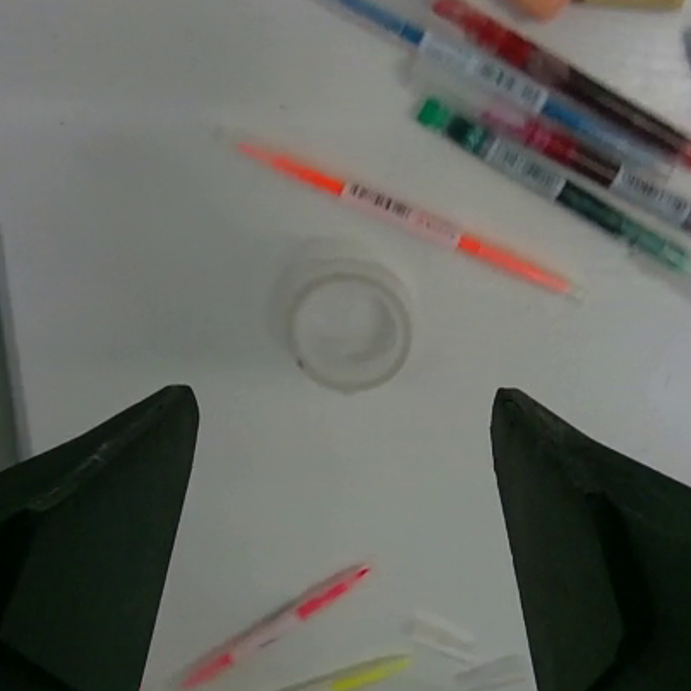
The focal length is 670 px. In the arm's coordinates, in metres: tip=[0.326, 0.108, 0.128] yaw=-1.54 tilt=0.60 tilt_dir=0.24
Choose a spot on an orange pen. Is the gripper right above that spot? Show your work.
Orange pen: pixel (405, 218)
Going straight down, the gripper lands at: (397, 275)
Gap right in the picture ≈ 0.004 m
Gap up in the picture ≈ 0.023 m
Picture right, in the arm's axes = (cos(yaw), sin(yaw)) = (cos(-1.54), sin(-1.54)) = (0.031, -1.000)
Picture up, in the arm's axes = (-sin(yaw), cos(yaw)) = (1.000, 0.031)
Move = gap right × picture right + gap up × picture up = 0.004 × (0.031, -1.000) + 0.023 × (1.000, 0.031) = (0.023, -0.003) m
Target = tip + move = (0.326, 0.108) + (0.023, -0.003) = (0.349, 0.105) m
Distance to move = √(0.023² + (-0.003)²) = 0.023 m
Lined up (within 0.02 m)? 0.023 ≥ 0.02, so no
